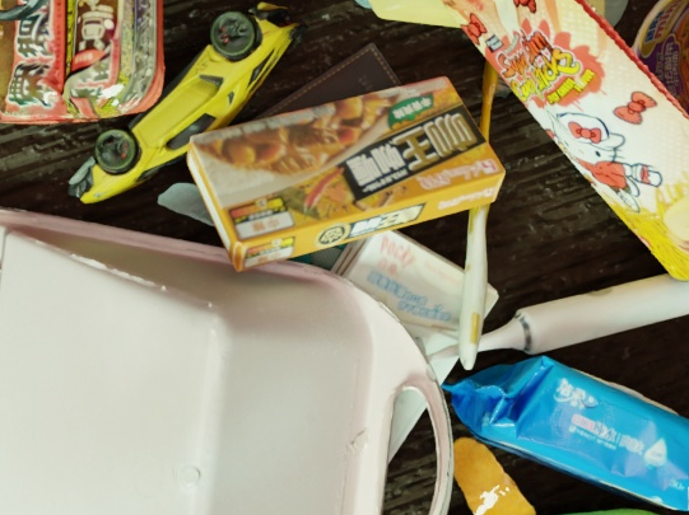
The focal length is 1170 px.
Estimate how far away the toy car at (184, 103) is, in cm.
63.4
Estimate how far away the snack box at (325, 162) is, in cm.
61.6
